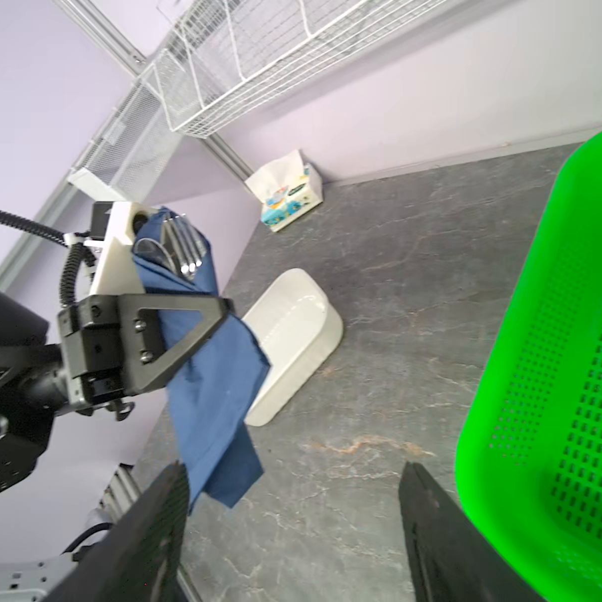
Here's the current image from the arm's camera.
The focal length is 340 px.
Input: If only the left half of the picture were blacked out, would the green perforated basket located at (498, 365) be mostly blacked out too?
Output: No.
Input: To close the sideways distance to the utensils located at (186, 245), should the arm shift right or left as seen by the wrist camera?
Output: Left.
